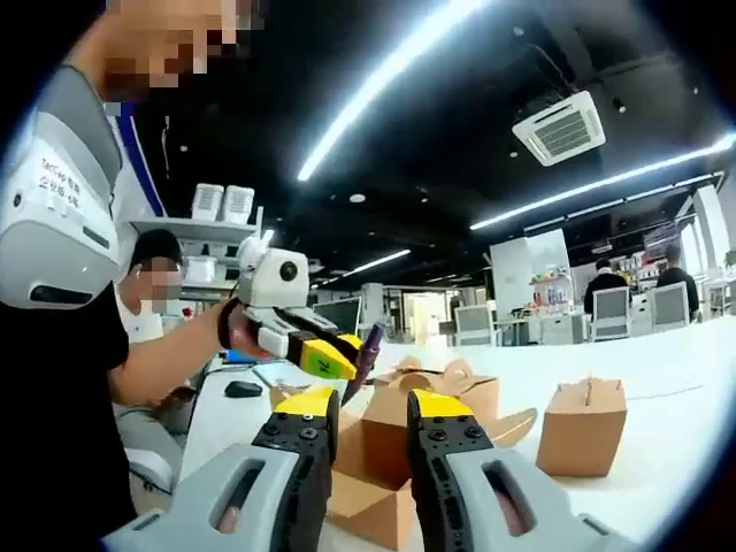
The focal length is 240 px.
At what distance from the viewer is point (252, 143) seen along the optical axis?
208.8 cm

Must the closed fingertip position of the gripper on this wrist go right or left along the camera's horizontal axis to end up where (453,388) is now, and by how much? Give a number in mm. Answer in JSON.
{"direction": "right", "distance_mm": 106}

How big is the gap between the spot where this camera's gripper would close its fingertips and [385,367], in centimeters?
73.5

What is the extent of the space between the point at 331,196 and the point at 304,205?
505 mm

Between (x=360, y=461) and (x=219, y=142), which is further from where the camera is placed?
(x=219, y=142)

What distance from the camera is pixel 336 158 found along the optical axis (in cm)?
254.7

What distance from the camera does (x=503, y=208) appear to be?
3.546 meters

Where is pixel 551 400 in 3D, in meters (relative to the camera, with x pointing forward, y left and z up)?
(0.188, -0.199, -0.137)

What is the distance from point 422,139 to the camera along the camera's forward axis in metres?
2.243

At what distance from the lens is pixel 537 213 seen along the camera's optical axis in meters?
3.697

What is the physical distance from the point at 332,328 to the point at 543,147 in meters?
2.754

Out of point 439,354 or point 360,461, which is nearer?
point 360,461

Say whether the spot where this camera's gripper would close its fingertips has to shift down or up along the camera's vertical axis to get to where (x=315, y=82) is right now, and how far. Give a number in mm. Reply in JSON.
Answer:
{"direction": "up", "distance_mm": 1671}

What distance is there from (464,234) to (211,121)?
4644mm

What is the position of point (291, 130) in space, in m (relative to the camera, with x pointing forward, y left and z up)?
(2.023, 0.813, 1.489)

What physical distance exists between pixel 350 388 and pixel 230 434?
0.971ft

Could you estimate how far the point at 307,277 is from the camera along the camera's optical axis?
27.9 centimetres

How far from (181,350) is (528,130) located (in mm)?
2640

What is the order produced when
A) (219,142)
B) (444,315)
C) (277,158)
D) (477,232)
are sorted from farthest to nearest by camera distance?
(444,315), (477,232), (277,158), (219,142)

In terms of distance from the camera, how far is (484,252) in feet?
17.427

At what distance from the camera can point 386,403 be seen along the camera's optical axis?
0.803 feet

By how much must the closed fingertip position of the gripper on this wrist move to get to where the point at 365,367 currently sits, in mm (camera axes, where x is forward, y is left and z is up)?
(56, 17, -16)

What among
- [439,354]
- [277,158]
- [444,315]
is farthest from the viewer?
[444,315]

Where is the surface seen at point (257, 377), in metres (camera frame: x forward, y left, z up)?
(0.697, 0.385, -0.334)

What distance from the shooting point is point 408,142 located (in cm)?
229.8

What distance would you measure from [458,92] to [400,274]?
424.9cm

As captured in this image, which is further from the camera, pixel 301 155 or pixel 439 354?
pixel 301 155
